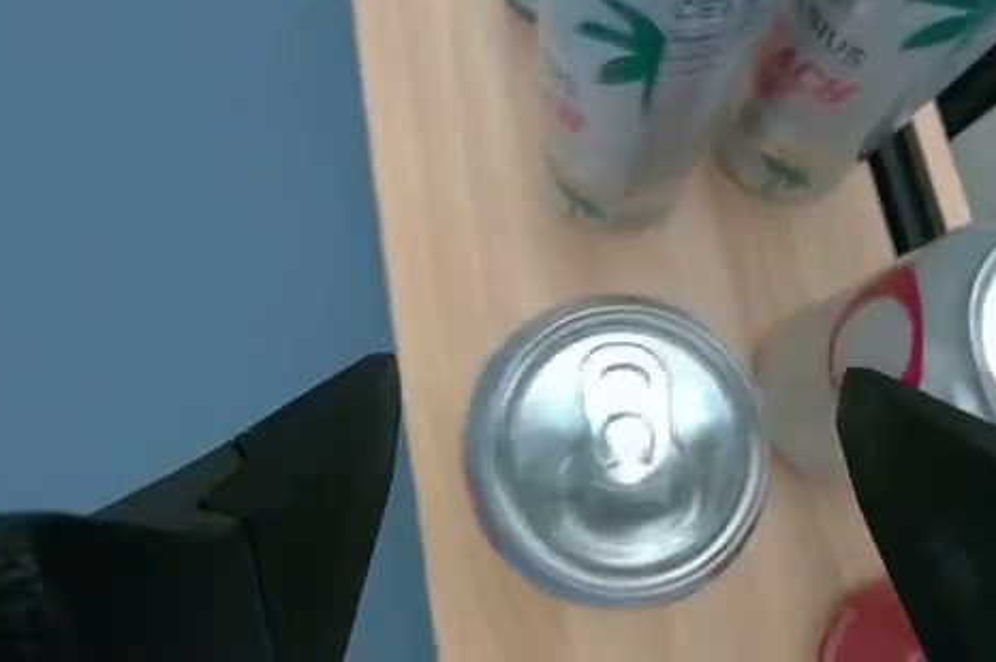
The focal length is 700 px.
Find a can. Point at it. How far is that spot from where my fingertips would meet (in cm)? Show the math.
Where the fingertips would meet: pixel (631, 399), depth ≈ 10.9 cm
Can: pixel (614, 438), depth ≈ 12.9 cm
Ahead = object depth - fingertip depth = 12.9 - 10.9 = 2.0 cm
Right of the fingertips ≈ -0.1 cm
Down from the fingertips ≈ 1.1 cm
Straight-line distance = √(ahead² + right² + down²) = √(2.0² + (-0.1)² + 1.1²) = 2.3 cm
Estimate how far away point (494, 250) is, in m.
0.262
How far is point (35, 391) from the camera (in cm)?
29.0
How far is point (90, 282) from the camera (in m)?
0.302
